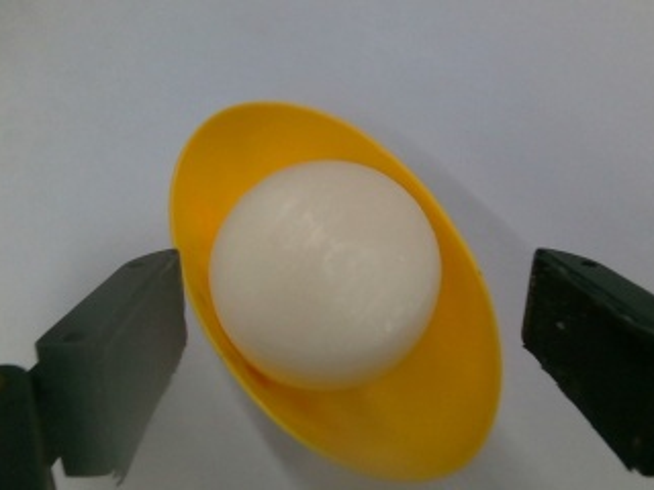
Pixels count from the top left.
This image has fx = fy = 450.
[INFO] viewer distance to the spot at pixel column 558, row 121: 19.8 centimetres
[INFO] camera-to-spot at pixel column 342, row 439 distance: 12.5 centimetres
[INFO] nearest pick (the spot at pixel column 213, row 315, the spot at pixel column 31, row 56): The spot at pixel column 213, row 315
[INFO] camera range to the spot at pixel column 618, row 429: 7.1 centimetres
